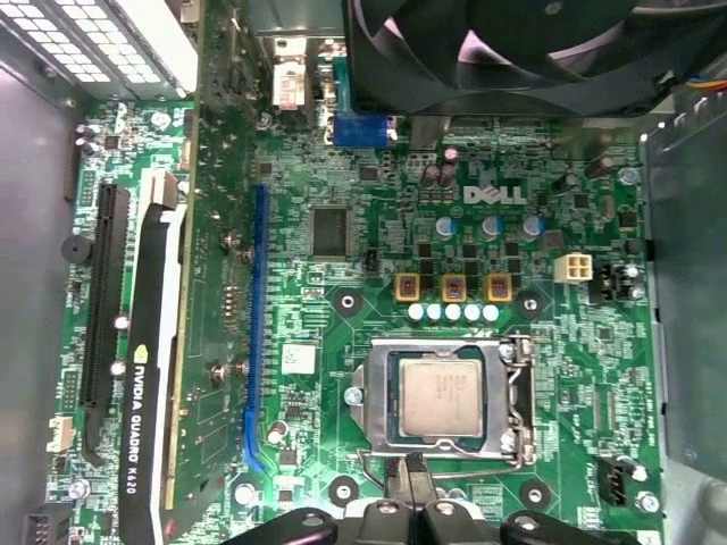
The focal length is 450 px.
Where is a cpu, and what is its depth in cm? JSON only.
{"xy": [445, 400], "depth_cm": 17.5}
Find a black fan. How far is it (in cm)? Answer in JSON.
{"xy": [511, 47], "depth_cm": 10.9}
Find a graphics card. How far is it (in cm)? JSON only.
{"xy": [153, 376], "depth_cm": 11.3}
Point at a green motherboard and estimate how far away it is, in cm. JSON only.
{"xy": [319, 295], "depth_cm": 18.6}
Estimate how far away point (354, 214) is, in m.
0.190
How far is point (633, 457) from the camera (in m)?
0.177
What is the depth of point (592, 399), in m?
0.180
